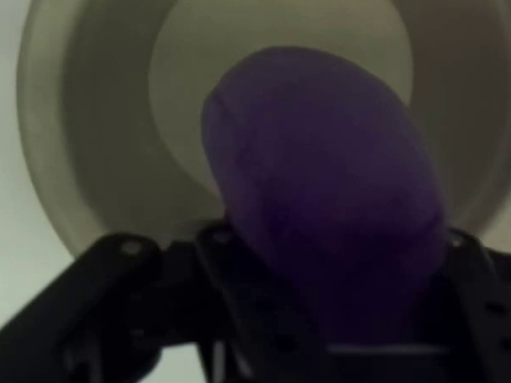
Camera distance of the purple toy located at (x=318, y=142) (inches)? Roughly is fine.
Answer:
Roughly 5 in.
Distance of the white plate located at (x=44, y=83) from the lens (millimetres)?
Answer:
Around 175 mm.
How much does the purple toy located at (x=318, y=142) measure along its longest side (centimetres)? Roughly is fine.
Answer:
Around 7 cm, longest side.
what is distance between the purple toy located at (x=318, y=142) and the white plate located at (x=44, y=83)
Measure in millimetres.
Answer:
Around 82 mm, point to point.
